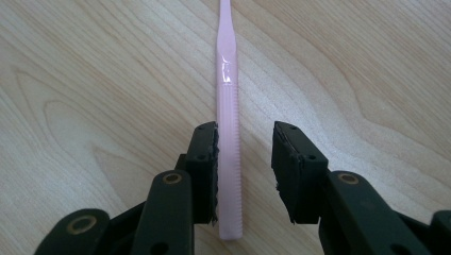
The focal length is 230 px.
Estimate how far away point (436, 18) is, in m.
0.139
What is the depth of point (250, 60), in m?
0.139
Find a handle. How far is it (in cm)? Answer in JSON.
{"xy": [228, 105], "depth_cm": 13.4}
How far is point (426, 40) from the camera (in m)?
0.138
